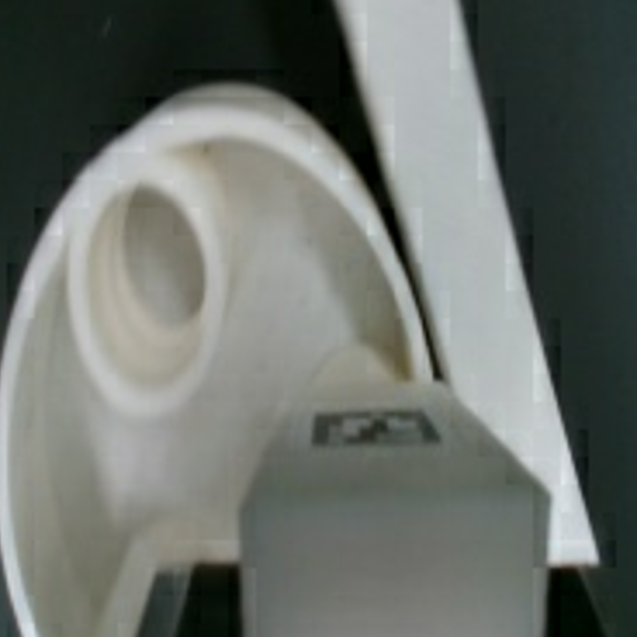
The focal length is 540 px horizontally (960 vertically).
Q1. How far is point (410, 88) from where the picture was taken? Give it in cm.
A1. Approximately 11.5 cm.

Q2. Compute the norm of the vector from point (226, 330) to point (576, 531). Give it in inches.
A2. That's roughly 3.6 in.

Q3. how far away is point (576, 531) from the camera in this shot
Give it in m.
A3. Estimated at 0.133 m.

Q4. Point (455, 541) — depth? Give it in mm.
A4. I'd estimate 67 mm.

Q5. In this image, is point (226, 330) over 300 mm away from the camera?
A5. no

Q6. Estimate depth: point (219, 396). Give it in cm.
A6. 14.7 cm from the camera.

